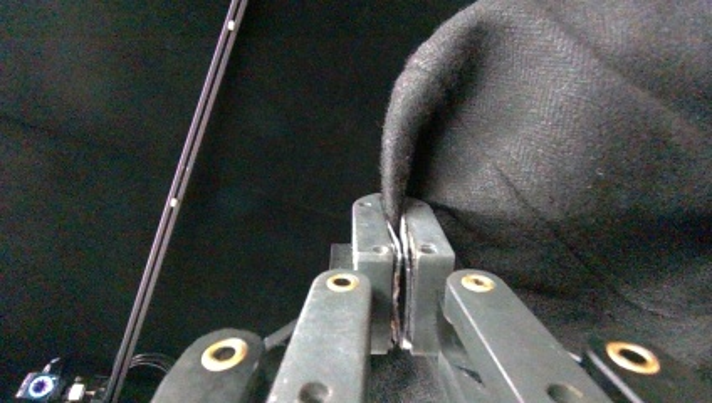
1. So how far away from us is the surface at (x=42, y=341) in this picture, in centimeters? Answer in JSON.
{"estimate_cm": 109}
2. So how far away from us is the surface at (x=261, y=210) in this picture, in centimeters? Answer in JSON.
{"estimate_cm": 121}
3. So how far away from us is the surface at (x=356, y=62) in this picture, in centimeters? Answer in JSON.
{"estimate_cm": 119}
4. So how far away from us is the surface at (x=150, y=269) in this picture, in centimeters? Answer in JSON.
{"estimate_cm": 109}
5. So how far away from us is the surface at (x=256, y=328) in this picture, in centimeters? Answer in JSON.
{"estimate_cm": 131}
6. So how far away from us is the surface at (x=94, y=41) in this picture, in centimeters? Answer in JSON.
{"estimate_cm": 95}
